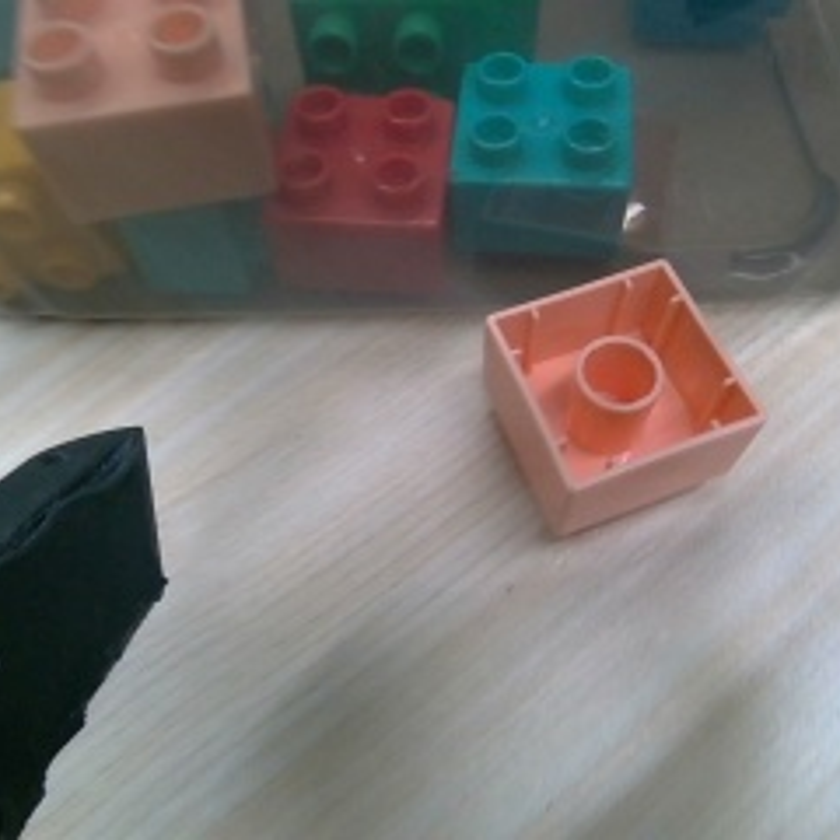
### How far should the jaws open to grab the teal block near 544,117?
Approximately 2.5 centimeters

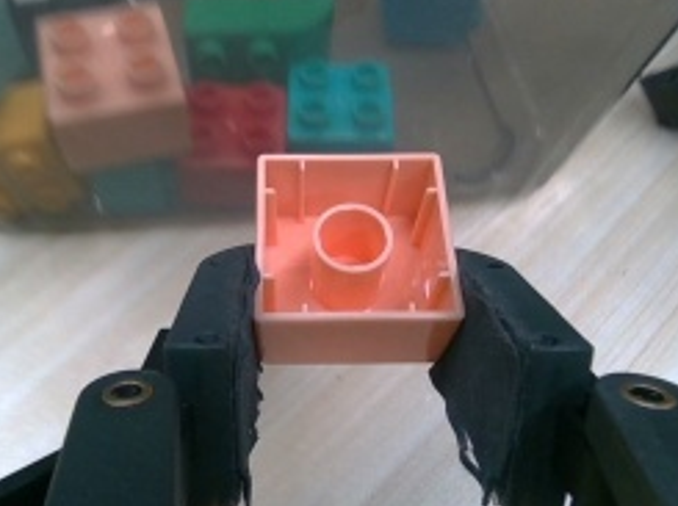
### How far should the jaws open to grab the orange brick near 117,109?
Approximately 3.0 centimeters

